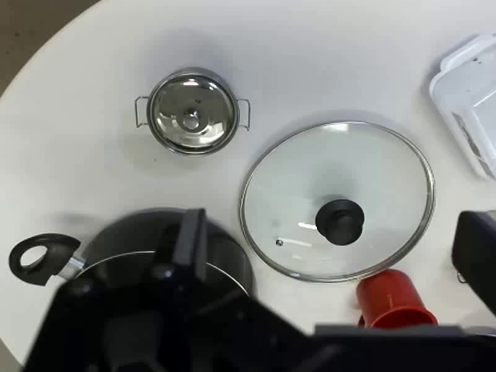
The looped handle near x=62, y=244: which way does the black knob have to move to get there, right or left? Left.
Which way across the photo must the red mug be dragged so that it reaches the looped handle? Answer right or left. Left.
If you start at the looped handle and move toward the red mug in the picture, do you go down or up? Down.
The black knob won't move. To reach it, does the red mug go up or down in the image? Up.
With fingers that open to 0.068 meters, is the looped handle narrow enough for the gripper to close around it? Yep.
